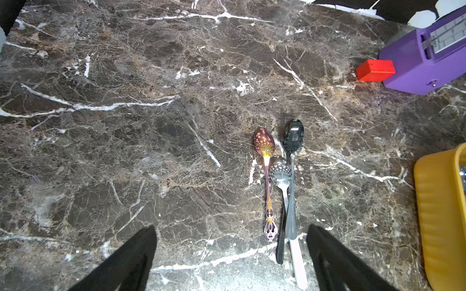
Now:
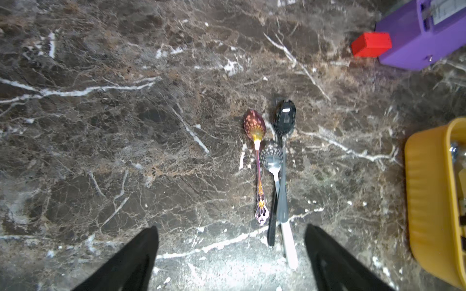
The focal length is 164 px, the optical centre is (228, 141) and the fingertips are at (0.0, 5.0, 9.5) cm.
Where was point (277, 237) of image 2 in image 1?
[286, 255]
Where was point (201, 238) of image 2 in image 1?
[210, 251]
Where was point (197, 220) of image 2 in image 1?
[207, 232]
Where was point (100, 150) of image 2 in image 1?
[121, 160]
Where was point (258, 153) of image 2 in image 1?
[267, 169]
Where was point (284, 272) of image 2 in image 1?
out of view
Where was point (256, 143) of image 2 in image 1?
[265, 160]
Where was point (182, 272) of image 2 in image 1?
[190, 285]
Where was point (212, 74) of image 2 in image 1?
[226, 94]
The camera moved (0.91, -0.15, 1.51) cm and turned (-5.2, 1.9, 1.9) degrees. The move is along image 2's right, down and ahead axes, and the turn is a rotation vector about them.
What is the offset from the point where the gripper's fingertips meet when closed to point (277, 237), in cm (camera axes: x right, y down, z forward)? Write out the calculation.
In image 1: (286, 255)
Lens distortion: small
Without the rotation = (286, 255) rotated by (5.2, -1.9, -1.9) degrees = (280, 231)
Disparity in y = 231 − 237 = -6 px, too small to triangulate
Depth by eye ≈ 24.5 cm
Right of the camera ≈ 7.4 cm
Down from the camera ≈ 13.6 cm
Offset = (right, down, depth) − fingertips = (7.4, 13.6, 24.5) − (0.0, 5.0, 9.5) = (7.4, 8.6, 15.0) cm
Between the fingers? no
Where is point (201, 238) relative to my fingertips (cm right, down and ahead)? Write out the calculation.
In image 1: (210, 251)
Lens distortion: small
Without the rotation = (210, 251) rotated by (5.2, -1.9, -1.9) degrees = (209, 232)
Disparity in x = 209 − 201 = 8 px, too small to triangulate
Depth by eye ≈ 22.7 cm
Right of the camera ≈ -3.9 cm
Down from the camera ≈ 12.7 cm
Offset = (right, down, depth) − fingertips = (-3.9, 12.7, 22.7) − (0.0, 5.0, 9.5) = (-3.9, 7.7, 13.2) cm
Between the fingers? no
